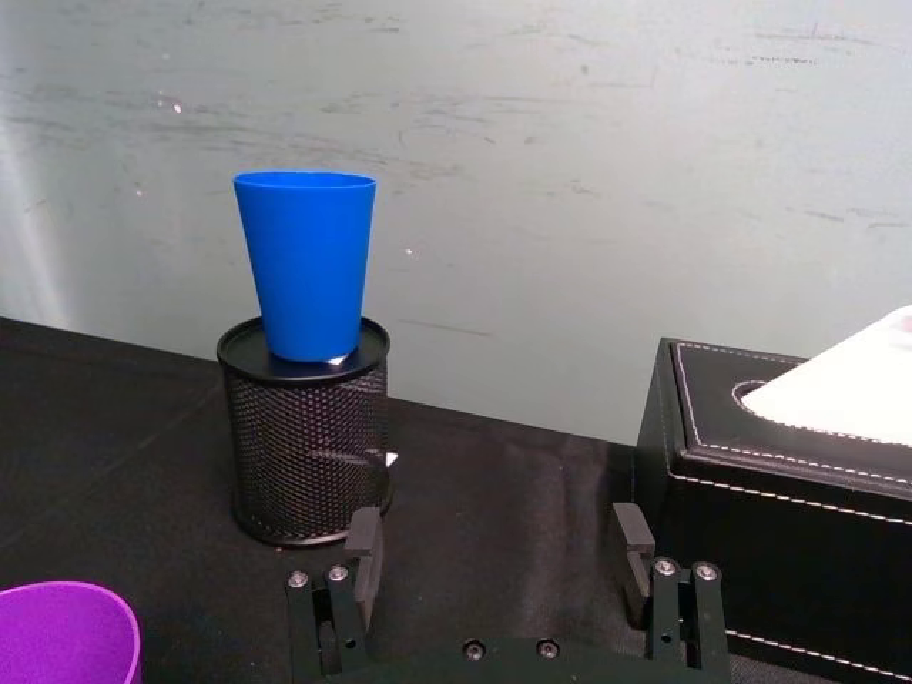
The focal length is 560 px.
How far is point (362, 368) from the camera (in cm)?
26.0
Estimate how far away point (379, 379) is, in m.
0.276
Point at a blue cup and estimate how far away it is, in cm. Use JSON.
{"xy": [307, 265], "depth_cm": 24.2}
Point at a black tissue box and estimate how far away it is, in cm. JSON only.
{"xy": [770, 485], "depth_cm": 21.1}
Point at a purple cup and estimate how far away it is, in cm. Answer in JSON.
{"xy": [66, 636], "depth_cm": 16.2}
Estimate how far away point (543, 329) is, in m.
0.660
